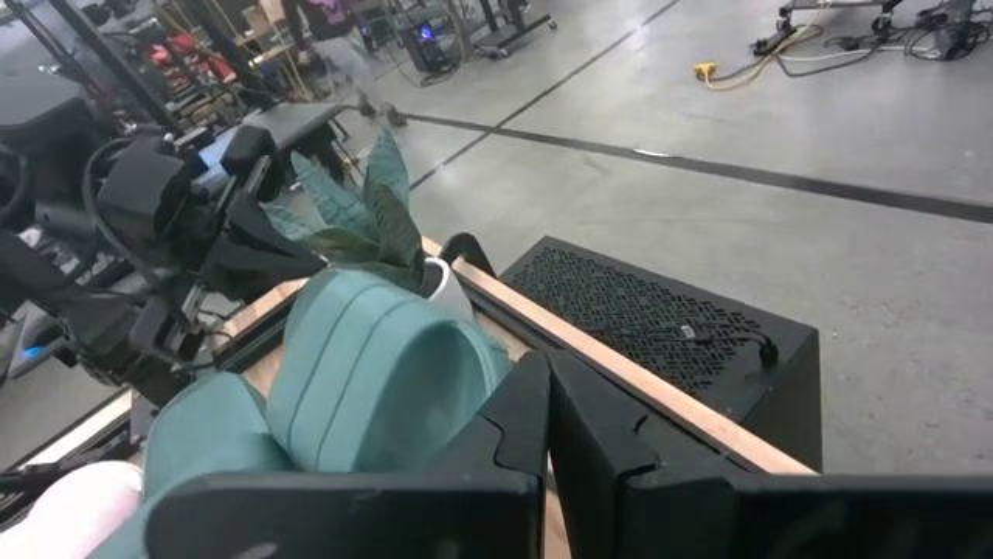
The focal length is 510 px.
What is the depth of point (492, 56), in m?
4.489
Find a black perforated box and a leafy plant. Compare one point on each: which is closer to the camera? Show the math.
Black perforated box: pixel (652, 317), depth ≈ 84.0 cm
Leafy plant: pixel (365, 202), depth ≈ 50.3 cm
Depths: 50.3 < 84.0
Closer: leafy plant
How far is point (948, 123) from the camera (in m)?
1.744
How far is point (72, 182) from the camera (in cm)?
33.8
